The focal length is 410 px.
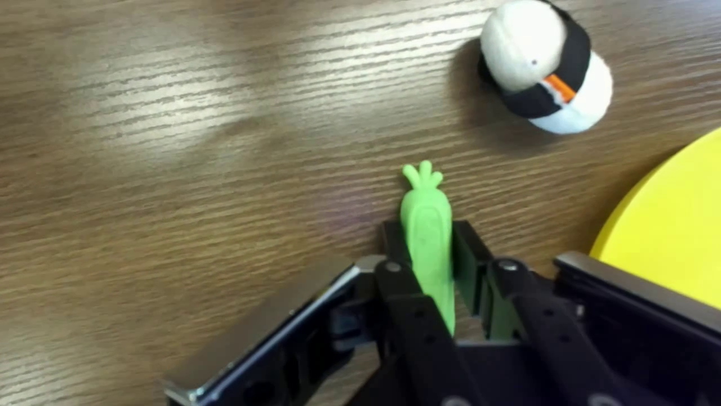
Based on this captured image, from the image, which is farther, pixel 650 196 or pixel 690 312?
pixel 650 196

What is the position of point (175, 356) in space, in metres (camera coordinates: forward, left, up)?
(0.177, 0.080, -0.065)

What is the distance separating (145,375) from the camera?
176 millimetres

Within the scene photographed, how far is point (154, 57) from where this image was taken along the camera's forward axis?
168mm

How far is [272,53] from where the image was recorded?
173 millimetres

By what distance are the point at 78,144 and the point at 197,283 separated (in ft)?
0.244

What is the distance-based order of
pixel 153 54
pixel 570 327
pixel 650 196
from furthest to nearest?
1. pixel 650 196
2. pixel 153 54
3. pixel 570 327

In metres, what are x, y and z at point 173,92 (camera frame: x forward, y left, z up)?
(0.170, 0.078, 0.046)

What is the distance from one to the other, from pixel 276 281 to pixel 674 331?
13.8 cm

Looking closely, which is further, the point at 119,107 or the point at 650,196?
the point at 650,196

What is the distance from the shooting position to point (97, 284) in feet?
0.565

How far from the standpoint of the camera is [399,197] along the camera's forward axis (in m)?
0.183

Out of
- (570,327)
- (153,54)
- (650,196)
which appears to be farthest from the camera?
(650,196)

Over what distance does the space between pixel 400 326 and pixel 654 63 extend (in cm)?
18.3

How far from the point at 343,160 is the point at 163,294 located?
95 mm

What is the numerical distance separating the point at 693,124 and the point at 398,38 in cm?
14.5

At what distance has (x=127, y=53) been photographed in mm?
167

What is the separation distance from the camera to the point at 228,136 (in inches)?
6.84

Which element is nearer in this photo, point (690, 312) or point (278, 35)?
point (690, 312)

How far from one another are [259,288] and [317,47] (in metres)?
0.106

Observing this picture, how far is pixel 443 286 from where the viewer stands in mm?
163

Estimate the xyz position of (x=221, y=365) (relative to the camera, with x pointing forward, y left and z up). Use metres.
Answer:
(0.087, 0.030, -0.034)

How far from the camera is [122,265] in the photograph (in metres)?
0.172
